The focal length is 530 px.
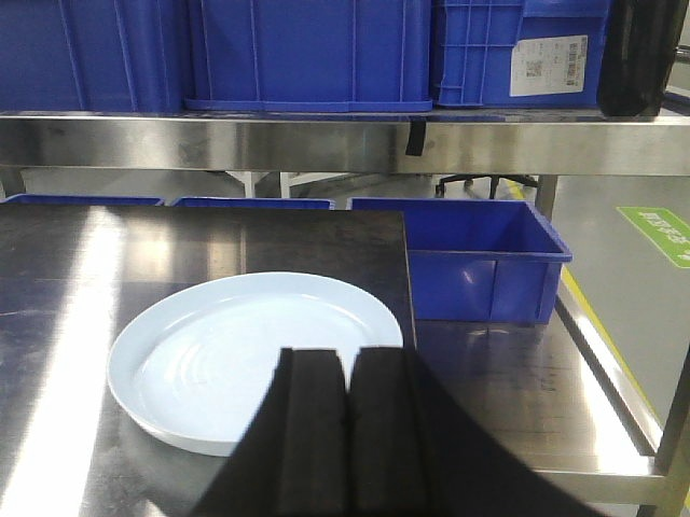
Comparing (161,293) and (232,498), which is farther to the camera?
(161,293)

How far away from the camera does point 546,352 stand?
105.2 cm

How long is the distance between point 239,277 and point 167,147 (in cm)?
26.2

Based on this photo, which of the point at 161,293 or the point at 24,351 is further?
the point at 161,293

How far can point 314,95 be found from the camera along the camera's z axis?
751mm

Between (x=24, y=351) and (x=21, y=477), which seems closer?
(x=21, y=477)

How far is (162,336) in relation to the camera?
37.1 cm

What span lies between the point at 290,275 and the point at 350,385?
0.329m

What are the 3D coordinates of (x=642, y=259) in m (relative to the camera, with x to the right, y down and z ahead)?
(1.136, 0.068, 2.057)

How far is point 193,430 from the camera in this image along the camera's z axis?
29.9cm

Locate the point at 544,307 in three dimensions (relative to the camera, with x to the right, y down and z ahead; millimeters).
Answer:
(424, 140, 1135)

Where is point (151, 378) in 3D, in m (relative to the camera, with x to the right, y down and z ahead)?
(-0.121, 0.086, 0.336)

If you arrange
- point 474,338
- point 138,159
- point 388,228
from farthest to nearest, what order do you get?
point 474,338, point 138,159, point 388,228

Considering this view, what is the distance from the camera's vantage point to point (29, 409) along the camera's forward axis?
0.318 metres

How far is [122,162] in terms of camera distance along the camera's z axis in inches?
24.47

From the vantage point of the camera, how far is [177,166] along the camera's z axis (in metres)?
0.619

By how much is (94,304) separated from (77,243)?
0.136m

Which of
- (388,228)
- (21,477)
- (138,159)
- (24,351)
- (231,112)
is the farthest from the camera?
(231,112)

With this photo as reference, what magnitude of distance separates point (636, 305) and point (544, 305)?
0.823 meters

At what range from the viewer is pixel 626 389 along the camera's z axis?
0.916m

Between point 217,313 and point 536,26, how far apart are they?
0.576m

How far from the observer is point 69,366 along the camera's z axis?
13.98 inches

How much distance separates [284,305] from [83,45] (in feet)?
1.476
